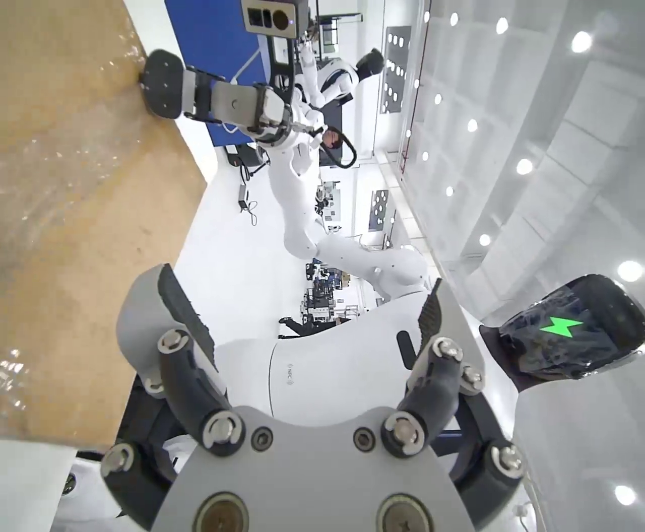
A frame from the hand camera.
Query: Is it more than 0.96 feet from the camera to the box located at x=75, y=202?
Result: No
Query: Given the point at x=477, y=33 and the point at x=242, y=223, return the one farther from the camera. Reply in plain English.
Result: That's the point at x=477, y=33.
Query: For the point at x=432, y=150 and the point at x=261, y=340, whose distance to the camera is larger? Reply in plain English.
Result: The point at x=432, y=150 is deeper.
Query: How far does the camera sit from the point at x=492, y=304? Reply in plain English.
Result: About 17.9 feet from the camera.
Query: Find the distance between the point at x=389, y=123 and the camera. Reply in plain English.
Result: 23.4 feet, roughly.
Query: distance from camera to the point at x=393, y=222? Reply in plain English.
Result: I'd estimate 24.5 feet.
